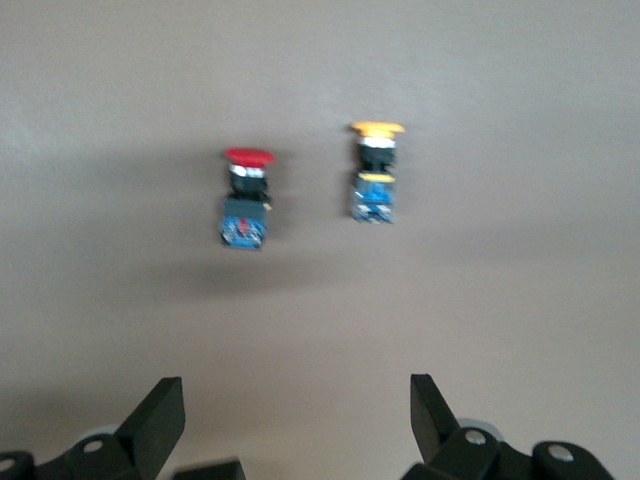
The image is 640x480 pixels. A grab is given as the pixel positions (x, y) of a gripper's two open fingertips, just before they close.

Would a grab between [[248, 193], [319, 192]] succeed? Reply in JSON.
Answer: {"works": false, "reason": "finger_hits_object"}

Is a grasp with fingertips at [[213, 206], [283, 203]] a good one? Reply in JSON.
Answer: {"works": true}

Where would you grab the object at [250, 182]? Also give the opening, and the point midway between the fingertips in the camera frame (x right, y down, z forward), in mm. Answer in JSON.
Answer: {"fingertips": [[216, 193], [284, 201]], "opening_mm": 57, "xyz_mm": [-60, -37, 324]}

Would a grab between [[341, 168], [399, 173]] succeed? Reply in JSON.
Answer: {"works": true}

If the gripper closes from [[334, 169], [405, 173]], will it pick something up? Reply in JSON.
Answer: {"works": true}

